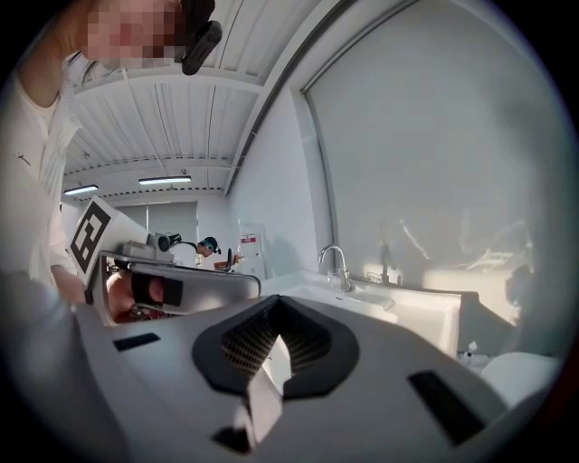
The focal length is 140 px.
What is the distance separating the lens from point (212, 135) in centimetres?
169.8

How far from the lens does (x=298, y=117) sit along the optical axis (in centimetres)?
90.4

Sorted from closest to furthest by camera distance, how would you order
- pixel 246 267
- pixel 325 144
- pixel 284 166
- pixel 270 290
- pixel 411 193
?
pixel 411 193 → pixel 270 290 → pixel 325 144 → pixel 284 166 → pixel 246 267

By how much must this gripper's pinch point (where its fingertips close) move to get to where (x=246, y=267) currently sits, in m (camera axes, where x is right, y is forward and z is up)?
(-0.461, 1.442, -0.371)

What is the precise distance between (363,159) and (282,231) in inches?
33.89

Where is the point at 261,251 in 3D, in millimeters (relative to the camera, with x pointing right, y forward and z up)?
(-322, 1708, -262)

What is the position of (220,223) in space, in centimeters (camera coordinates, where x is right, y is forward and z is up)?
(-200.1, 390.8, 22.7)

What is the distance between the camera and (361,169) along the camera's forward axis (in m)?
0.704

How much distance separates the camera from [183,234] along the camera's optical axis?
11.302ft

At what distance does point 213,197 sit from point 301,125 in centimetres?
379.1

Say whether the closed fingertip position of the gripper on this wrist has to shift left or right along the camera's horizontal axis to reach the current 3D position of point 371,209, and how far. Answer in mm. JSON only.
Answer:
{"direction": "right", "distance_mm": 480}

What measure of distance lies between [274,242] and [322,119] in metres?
1.212

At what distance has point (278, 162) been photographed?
1.226 metres

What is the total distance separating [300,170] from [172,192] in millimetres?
4163

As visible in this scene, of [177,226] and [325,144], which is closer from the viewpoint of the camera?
[325,144]

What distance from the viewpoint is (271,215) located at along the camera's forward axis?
4.706 feet

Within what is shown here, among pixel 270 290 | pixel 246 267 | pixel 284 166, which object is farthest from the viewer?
pixel 246 267

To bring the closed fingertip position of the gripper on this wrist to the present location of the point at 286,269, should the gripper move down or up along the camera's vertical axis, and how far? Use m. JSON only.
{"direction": "down", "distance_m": 0.298}

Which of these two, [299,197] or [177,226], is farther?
[177,226]

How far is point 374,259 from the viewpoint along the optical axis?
68.3cm

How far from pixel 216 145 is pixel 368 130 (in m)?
2.323

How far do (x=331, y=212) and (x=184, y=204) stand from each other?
428.4 cm

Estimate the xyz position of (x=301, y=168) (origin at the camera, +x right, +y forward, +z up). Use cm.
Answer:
(11.1, 93.5, 45.4)

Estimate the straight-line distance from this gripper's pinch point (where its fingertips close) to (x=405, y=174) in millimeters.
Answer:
776

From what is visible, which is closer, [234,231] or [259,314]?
[259,314]

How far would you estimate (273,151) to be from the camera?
1290mm

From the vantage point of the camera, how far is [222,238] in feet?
12.777
